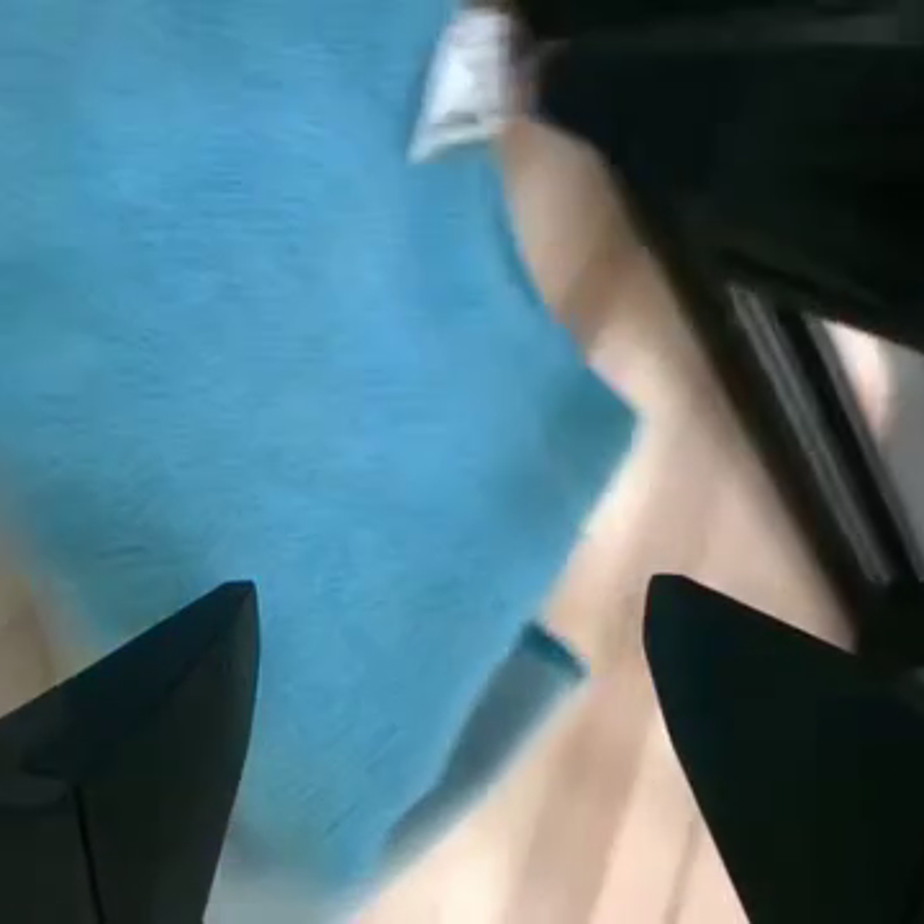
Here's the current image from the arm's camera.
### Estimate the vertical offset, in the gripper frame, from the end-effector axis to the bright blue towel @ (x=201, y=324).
3.2 centimeters up

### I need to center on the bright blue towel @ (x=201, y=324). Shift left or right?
left

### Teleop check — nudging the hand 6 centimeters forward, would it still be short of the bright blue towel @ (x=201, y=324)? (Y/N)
N

